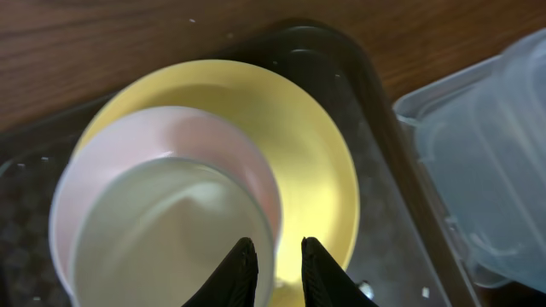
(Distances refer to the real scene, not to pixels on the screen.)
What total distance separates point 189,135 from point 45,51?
15.8 cm

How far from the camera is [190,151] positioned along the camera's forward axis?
0.142 metres

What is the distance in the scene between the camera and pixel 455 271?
7.21 inches

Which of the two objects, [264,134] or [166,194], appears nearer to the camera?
[166,194]

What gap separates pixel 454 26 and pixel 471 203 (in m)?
0.133

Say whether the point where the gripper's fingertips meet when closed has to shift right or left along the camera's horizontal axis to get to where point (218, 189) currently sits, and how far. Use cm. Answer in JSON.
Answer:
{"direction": "left", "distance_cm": 2.8}

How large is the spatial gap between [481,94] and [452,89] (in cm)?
8.6

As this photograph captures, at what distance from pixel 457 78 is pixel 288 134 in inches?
5.22

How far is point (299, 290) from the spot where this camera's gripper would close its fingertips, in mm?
98

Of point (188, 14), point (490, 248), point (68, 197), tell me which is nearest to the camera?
point (68, 197)

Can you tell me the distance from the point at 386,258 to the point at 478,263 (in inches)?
2.33

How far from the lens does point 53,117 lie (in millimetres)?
197

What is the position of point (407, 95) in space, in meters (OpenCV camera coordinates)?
(0.094, -0.042, 0.197)

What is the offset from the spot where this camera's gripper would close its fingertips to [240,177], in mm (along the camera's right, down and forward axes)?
(-17, -22, 45)

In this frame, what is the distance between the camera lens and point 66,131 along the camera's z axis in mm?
196

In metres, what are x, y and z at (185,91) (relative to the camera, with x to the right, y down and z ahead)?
(-0.060, -0.042, 0.185)

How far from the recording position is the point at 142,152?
0.137 metres

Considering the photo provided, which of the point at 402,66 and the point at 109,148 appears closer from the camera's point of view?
the point at 109,148

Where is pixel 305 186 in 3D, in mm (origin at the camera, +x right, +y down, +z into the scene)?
(20, 21, 183)

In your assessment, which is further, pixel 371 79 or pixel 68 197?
pixel 371 79

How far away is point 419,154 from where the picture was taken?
18.9cm

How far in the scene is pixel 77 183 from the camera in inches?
5.00

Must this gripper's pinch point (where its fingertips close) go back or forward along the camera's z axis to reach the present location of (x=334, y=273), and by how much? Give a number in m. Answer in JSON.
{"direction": "back", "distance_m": 0.022}

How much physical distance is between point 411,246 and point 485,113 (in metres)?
0.103

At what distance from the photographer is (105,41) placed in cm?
20.6

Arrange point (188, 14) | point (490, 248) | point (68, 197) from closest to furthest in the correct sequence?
1. point (68, 197)
2. point (490, 248)
3. point (188, 14)

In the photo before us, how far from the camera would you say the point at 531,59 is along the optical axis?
9.8 cm
